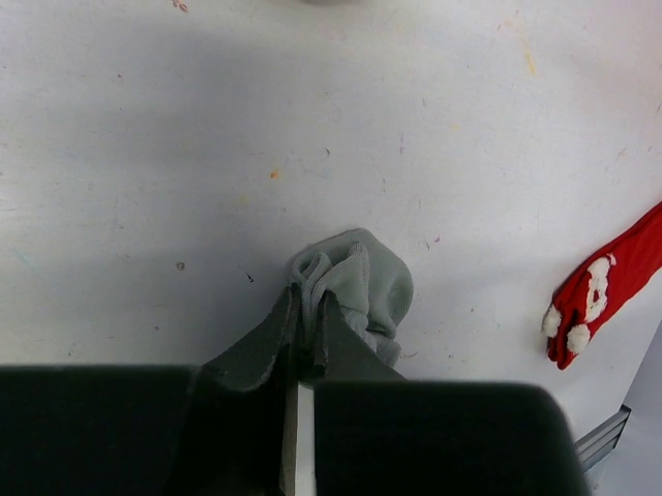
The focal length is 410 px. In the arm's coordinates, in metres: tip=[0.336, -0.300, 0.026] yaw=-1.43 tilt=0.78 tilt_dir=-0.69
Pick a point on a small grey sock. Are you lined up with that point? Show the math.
Small grey sock: at (364, 281)
Going straight down, the gripper lands at: (295, 285)
Gap right in the image ≈ 0.022 m
Gap up in the image ≈ 0.002 m
Image right, in the arm's axes = (cos(yaw), sin(yaw)) = (cos(-1.43), sin(-1.43)) = (0.140, -0.990)
Image up, in the arm's axes = (-sin(yaw), cos(yaw)) = (0.990, 0.140)
Move = gap right * image right + gap up * image up = 0.022 * (0.140, -0.990) + 0.002 * (0.990, 0.140) = (0.005, -0.021) m
Target = tip + move = (0.336, -0.300) + (0.005, -0.021) = (0.341, -0.321) m
Length of the move = sqrt(0.005^2 + (-0.021)^2) = 0.022 m
Lined up (within 0.02 m)? 0.022 >= 0.02, so no
